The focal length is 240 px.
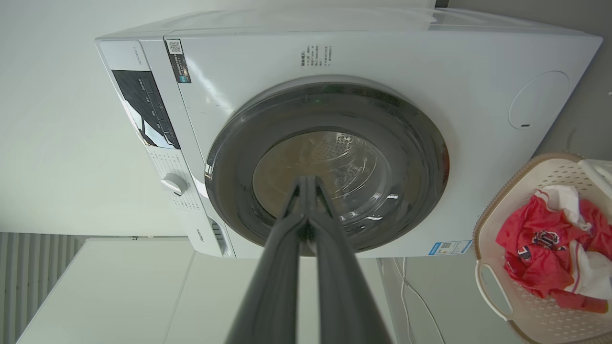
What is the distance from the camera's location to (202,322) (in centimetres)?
107.5

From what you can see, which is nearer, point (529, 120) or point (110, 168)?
point (529, 120)

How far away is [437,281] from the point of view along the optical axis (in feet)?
3.054

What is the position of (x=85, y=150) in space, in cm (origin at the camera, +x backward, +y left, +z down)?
(-106.4, 99.6, -8.3)

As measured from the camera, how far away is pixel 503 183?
0.533 m

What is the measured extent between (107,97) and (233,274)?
0.991 meters

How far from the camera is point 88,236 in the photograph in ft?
4.875

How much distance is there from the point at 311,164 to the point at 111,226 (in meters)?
1.508

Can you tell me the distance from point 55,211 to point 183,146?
4.864ft

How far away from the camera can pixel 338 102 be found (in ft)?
1.165

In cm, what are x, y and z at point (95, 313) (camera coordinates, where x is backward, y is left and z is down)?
(-110.9, 100.9, 70.8)

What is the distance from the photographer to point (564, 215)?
0.386 metres

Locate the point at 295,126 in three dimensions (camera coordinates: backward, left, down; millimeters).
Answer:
(-395, 12, -70)

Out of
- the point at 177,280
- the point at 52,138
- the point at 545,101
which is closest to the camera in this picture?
the point at 545,101

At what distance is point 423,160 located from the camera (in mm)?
434

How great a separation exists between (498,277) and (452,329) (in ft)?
1.763

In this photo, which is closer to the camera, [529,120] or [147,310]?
[529,120]

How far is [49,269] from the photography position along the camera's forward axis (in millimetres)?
1341

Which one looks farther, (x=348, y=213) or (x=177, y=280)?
(x=177, y=280)

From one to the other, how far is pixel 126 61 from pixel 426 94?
0.498m

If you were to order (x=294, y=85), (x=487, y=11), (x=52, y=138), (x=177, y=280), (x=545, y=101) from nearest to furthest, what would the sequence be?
(x=294, y=85) → (x=545, y=101) → (x=487, y=11) → (x=52, y=138) → (x=177, y=280)

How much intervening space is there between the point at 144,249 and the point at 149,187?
18.14 inches

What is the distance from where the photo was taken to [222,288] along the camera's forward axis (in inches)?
46.95
